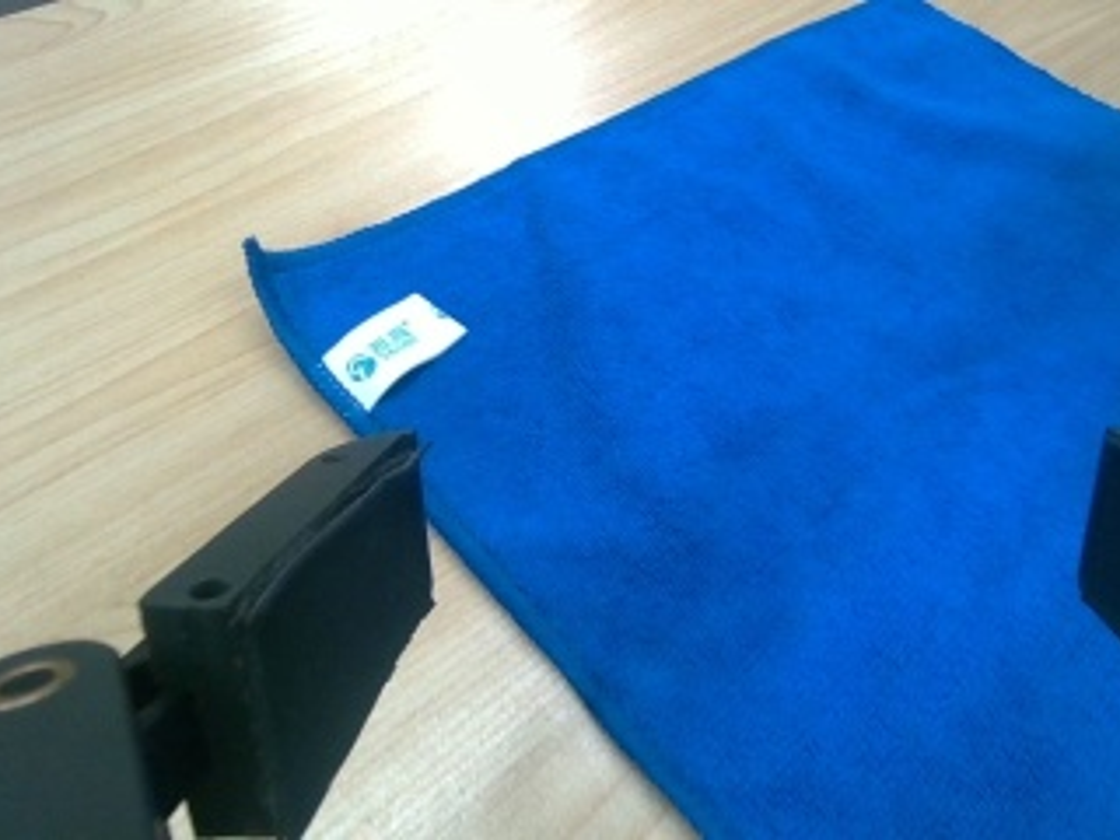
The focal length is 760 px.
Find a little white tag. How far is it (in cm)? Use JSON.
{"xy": [411, 330], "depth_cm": 20.8}
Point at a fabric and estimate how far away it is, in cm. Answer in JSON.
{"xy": [824, 295], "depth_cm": 22.9}
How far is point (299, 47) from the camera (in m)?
0.28
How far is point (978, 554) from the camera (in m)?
0.19
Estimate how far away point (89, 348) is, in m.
0.20
